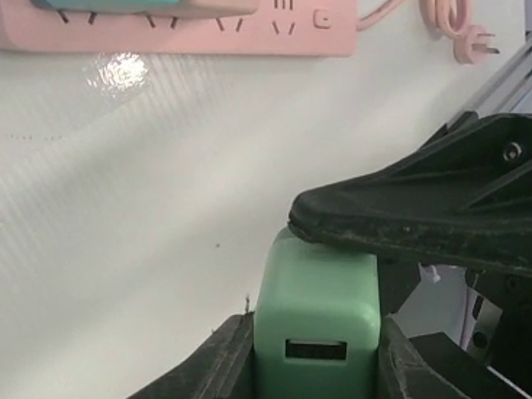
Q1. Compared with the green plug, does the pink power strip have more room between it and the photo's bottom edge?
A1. yes

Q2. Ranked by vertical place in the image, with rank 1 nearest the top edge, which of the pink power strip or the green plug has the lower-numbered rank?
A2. the pink power strip

